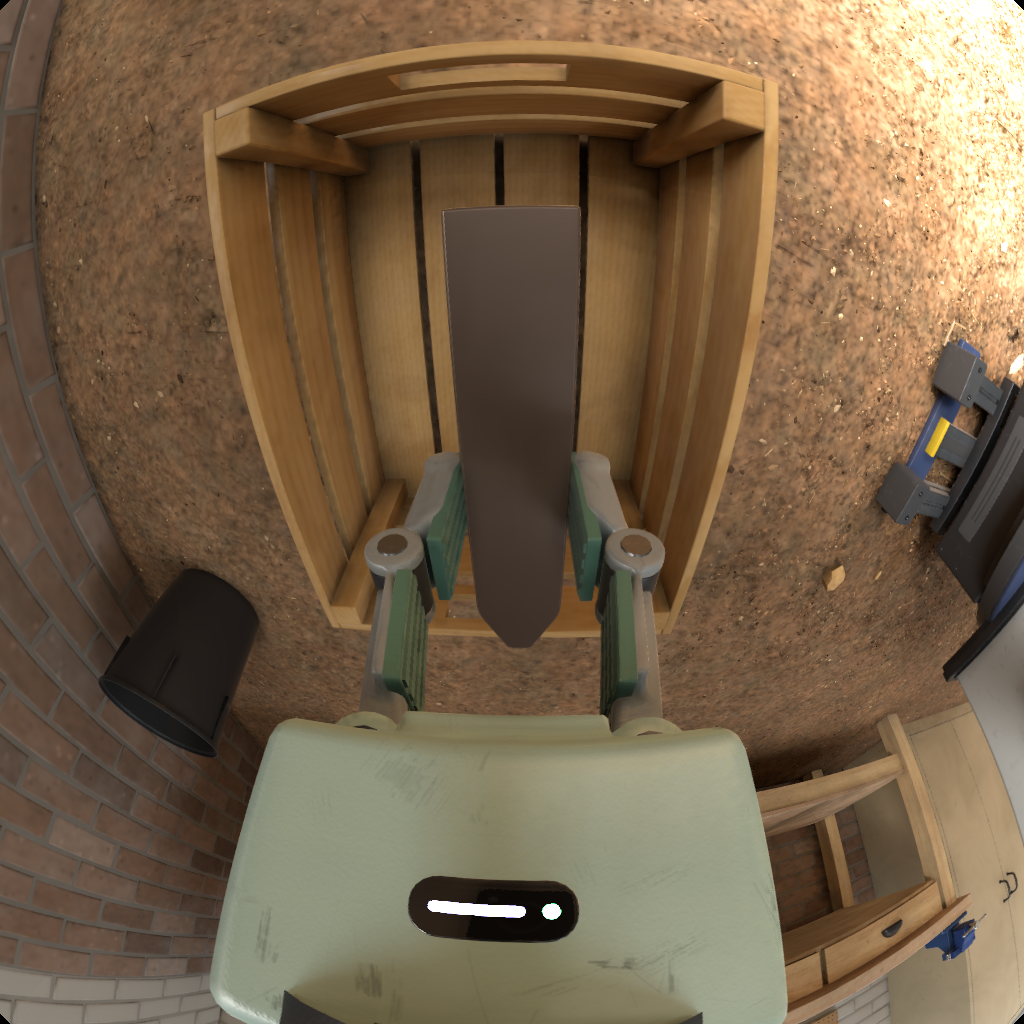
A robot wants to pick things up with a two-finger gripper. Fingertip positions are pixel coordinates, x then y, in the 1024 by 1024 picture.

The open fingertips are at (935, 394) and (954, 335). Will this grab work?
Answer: No

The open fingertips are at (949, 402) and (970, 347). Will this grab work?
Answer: Yes

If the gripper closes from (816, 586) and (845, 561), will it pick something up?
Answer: Yes

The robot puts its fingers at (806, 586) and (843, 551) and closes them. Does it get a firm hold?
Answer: No

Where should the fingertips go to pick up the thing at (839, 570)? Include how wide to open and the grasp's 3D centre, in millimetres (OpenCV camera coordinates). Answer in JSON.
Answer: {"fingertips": [[813, 590], [849, 557]], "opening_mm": 88, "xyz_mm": [542, 106, 588]}

